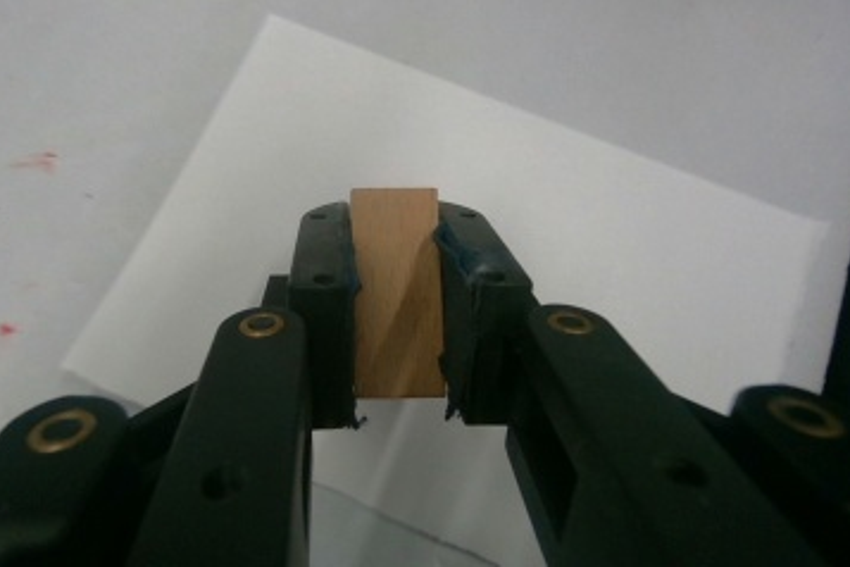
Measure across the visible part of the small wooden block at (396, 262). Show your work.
Physical size: about 3.9 cm
Edges: (394, 188), (400, 395)
Size in pixels = sqrt((400 - 394)^2 + (395 - 188)^2) = 207 px
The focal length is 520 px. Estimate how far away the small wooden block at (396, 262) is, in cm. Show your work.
Depth = focal length * physical size / size in pixels = 520 * 3.9 / 207 = 9.8 cm
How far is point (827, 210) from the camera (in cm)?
12.6
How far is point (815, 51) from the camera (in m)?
0.135
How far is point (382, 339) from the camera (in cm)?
9.7
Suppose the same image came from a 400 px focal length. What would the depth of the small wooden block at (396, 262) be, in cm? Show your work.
Depth = focal length * physical size / size in pixels = 400 * 3.9 / 207 = 7.5 cm
